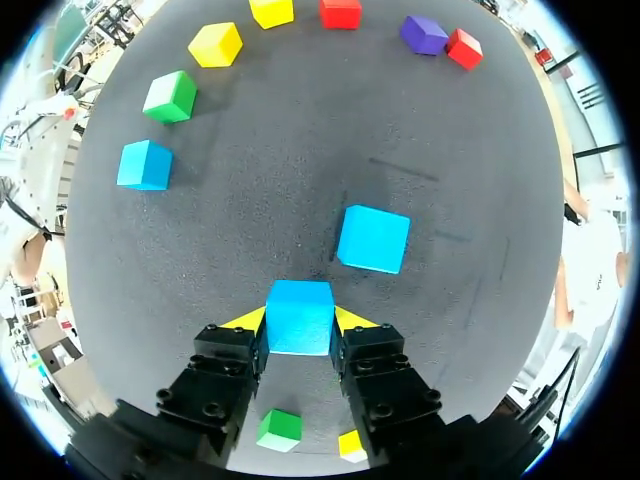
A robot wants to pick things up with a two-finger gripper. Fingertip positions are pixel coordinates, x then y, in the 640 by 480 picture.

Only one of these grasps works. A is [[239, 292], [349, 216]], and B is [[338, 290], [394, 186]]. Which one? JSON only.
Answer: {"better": "B", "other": "finger_hits_object"}

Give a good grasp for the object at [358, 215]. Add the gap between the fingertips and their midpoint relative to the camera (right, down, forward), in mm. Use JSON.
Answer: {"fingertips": [[323, 229], [407, 246]], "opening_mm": 53, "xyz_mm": [35, 3, 119]}

